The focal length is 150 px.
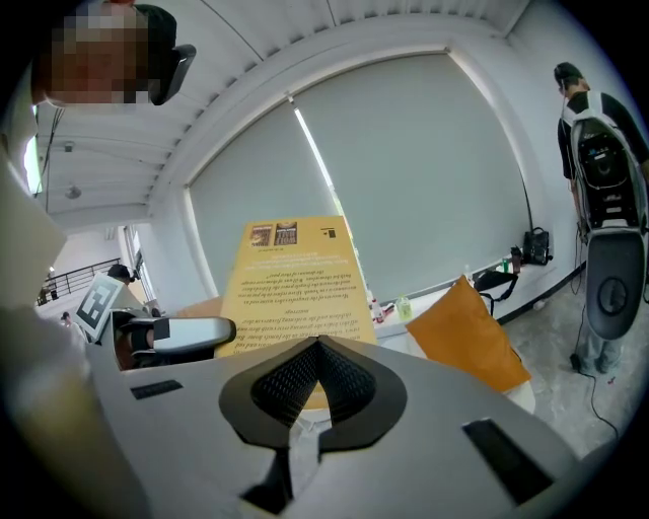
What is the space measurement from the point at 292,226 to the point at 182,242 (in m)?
2.090

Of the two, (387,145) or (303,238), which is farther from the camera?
(387,145)

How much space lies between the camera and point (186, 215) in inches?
60.95

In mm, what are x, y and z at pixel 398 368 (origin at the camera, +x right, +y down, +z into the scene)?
(37, 51, 60)

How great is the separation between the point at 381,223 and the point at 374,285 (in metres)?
0.496

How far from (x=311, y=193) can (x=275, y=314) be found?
48.67 inches

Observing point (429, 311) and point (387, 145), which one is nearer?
point (429, 311)

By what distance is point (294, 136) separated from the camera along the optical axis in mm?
1144

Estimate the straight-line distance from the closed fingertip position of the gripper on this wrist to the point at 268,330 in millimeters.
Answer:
61

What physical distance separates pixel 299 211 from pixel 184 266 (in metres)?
1.563

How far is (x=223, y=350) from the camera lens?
12.5 centimetres

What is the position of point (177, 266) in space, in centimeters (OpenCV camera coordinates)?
(-171.0, 6.9, 145.9)

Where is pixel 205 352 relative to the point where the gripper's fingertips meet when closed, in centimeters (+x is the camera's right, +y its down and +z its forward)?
(-10.2, 3.4, 0.6)

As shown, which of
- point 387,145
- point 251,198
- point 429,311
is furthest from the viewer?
point 251,198

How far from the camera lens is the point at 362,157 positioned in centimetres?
103.4

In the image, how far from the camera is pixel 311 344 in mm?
96

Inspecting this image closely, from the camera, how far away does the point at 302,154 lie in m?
1.166

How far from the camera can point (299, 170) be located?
1.204 metres

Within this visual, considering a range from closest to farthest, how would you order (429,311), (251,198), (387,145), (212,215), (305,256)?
(305,256) < (429,311) < (387,145) < (251,198) < (212,215)

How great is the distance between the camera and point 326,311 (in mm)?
154

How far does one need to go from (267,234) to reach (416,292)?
4.214ft

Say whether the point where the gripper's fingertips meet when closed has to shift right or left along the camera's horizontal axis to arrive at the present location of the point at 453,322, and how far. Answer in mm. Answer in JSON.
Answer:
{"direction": "right", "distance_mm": 545}

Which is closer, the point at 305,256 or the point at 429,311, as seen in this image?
the point at 305,256

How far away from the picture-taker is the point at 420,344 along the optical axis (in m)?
0.597

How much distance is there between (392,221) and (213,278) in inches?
80.17

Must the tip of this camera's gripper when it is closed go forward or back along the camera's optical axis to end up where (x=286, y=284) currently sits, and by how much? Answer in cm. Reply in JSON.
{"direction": "forward", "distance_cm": 6.6}

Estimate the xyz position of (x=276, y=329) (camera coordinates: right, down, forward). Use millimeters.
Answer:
(-44, 70, 144)
